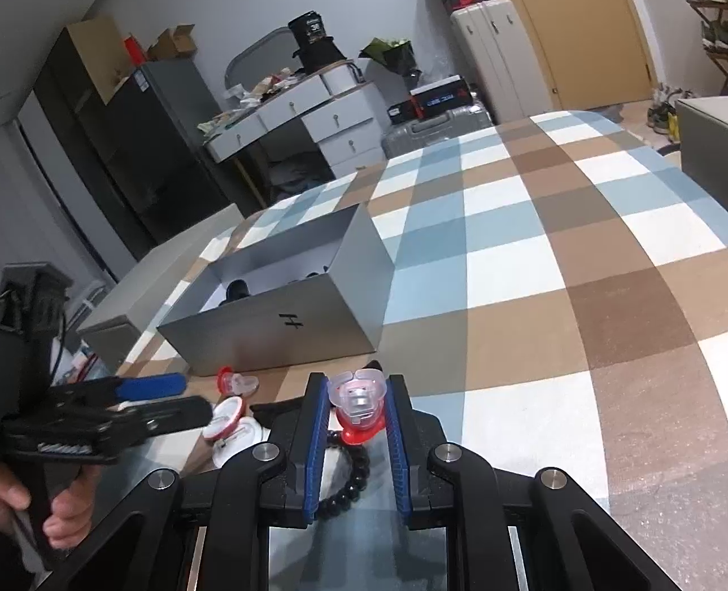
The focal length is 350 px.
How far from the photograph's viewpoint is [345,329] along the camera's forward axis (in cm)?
20.9

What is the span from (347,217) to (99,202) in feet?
9.800

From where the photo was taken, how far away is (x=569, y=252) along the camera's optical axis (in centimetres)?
20.3

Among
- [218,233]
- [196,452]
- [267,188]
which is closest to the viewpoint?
[196,452]

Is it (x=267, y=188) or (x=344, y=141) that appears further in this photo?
(x=267, y=188)

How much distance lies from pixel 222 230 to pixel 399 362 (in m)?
0.579

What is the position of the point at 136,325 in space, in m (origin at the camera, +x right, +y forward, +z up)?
(-0.363, 0.469, -0.048)

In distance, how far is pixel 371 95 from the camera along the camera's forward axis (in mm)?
1554

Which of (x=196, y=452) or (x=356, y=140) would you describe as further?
(x=356, y=140)

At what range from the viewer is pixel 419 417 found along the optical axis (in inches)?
3.78

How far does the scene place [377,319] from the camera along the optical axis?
0.753 feet

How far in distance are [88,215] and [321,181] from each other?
2.194 meters

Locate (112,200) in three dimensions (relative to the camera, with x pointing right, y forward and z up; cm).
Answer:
(-198.9, 215.1, 75.6)

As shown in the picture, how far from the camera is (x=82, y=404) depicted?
17.1 cm

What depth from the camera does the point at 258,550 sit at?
51mm

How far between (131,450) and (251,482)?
278mm

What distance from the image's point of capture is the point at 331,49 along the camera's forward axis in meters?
1.390
